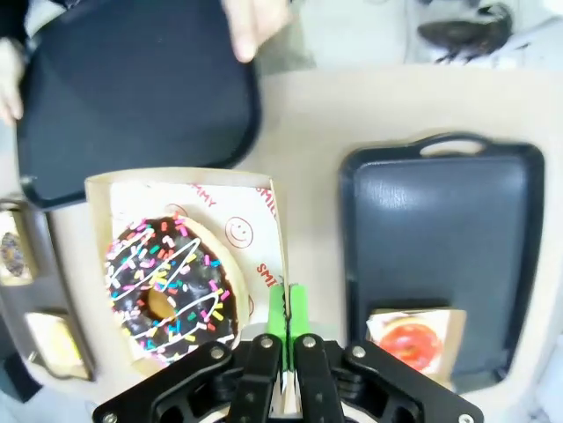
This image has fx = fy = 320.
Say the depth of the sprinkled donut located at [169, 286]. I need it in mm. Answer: 154 millimeters
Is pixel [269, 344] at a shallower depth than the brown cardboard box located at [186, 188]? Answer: yes
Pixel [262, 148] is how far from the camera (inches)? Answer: 15.3 inches
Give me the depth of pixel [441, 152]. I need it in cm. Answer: 35.4 centimeters
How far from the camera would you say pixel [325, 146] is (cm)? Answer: 37.8 centimeters
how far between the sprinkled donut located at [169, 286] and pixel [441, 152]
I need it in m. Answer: 0.343 meters
